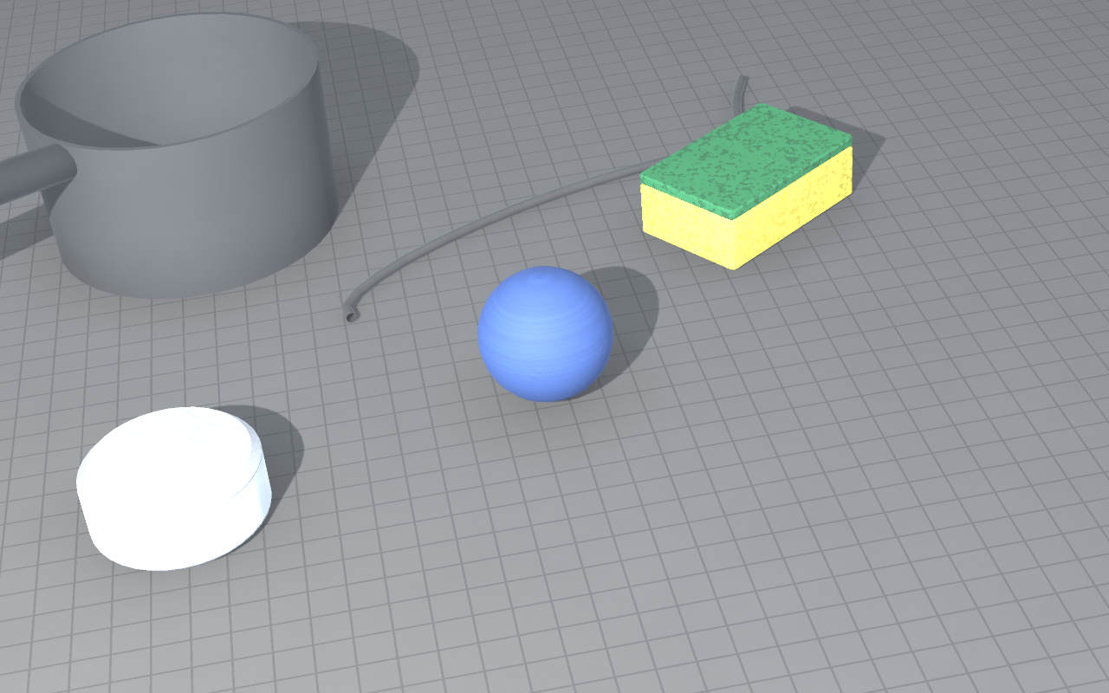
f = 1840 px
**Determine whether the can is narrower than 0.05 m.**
No

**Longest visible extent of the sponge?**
Approx. 0.119 m

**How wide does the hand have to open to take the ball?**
Approx. 0.065 m

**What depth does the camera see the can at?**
Approx. 0.821 m

